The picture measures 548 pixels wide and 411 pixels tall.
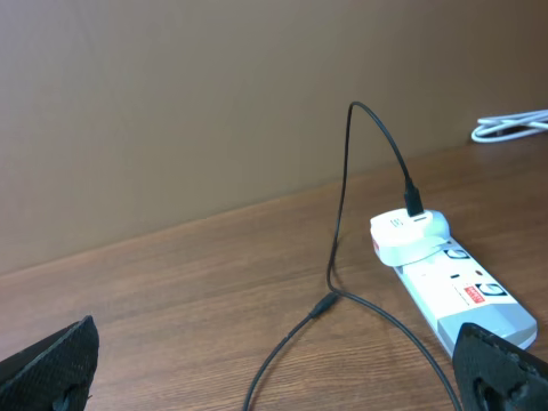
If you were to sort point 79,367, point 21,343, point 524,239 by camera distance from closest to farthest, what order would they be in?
1. point 79,367
2. point 524,239
3. point 21,343

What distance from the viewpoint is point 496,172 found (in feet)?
1.617

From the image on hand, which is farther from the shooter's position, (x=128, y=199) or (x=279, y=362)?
(x=128, y=199)

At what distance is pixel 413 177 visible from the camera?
0.553m

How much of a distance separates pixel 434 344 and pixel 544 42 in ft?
1.669

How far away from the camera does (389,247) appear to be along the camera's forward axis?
1.130 feet

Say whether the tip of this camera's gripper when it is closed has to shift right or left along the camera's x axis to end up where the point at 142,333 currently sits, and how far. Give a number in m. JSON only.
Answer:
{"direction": "left", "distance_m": 0.149}

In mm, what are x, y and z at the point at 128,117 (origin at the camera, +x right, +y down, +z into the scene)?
(-228, -139, 579)

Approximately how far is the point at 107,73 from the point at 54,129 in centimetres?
13.2

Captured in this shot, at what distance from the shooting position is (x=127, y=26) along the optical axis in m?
0.524

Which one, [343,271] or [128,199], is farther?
[128,199]

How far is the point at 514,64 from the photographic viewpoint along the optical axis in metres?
0.553

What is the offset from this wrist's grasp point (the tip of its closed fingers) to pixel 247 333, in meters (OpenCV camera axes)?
(-0.027, 0.093, 0.274)

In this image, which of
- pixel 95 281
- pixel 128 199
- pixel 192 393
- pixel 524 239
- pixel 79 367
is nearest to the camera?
pixel 79 367

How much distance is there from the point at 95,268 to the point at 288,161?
14.34 inches

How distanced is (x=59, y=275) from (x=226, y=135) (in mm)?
369

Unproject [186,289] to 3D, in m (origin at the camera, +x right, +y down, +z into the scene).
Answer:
(-0.111, 0.107, 0.471)

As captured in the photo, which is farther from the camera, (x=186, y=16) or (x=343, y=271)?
(x=186, y=16)

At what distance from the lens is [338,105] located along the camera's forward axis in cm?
57.8

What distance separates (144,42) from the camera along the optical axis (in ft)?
1.750

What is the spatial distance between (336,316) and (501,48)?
480 mm

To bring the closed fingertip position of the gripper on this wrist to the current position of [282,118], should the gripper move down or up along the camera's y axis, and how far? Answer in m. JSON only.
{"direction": "up", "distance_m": 0.173}

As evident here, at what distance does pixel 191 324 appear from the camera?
407mm

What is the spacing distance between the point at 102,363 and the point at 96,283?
192 millimetres

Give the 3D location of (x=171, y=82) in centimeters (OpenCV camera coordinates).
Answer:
(-15.4, -18.5, 55.8)

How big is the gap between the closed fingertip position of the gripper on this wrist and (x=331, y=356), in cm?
24.3

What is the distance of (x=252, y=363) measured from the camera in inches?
13.11
